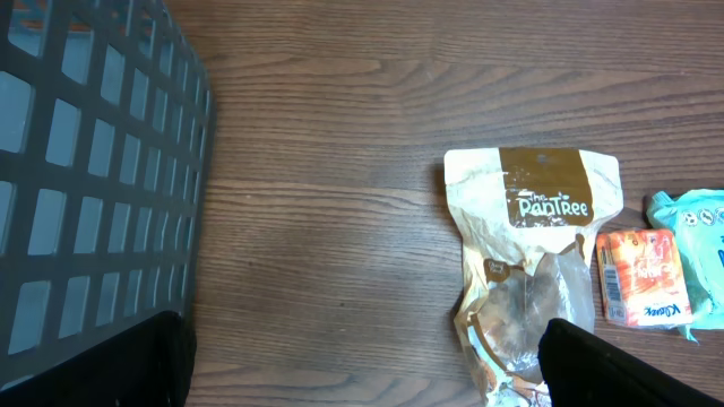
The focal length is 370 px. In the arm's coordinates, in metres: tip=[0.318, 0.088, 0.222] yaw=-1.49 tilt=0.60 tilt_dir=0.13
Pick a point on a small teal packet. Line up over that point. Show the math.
Small teal packet: pixel (690, 215)
Where the gripper would land: (369, 280)
Offset right in the image ≈ 0.262 m
Offset up in the image ≈ 0.056 m
Image right, in the arm's axes = (cos(yaw), sin(yaw)) = (cos(-1.49), sin(-1.49)) = (0.081, -0.997)
Image up, in the arm's axes = (-sin(yaw), cos(yaw)) = (0.997, 0.081)
Move = offset right · image right + offset up · image up = 0.262 · (0.081, -0.997) + 0.056 · (0.997, 0.081) = (0.077, -0.257) m
New position = tip + move = (0.318, 0.088) + (0.077, -0.257) = (0.395, -0.169) m
Distance to move = √(0.077² + (-0.257)²) = 0.268 m
Lined up before moving (within 0.02 m)? 0.268 ≥ 0.02, so no
